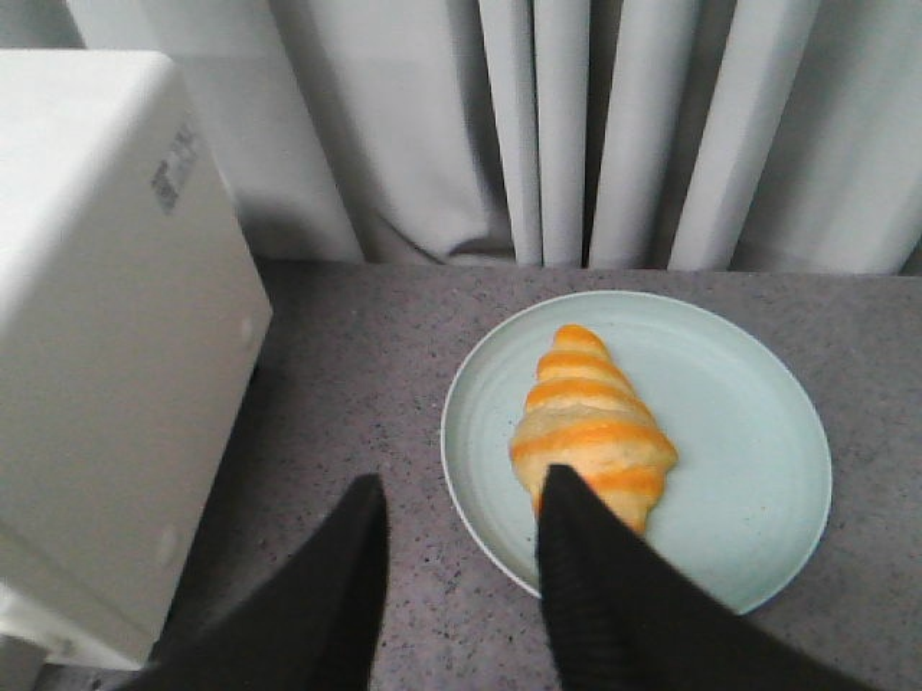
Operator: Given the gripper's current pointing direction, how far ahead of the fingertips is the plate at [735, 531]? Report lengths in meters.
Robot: 0.205 m
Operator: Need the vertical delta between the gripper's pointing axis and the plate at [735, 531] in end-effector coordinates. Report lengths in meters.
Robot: 0.154 m down
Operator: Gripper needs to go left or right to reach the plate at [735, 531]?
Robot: right
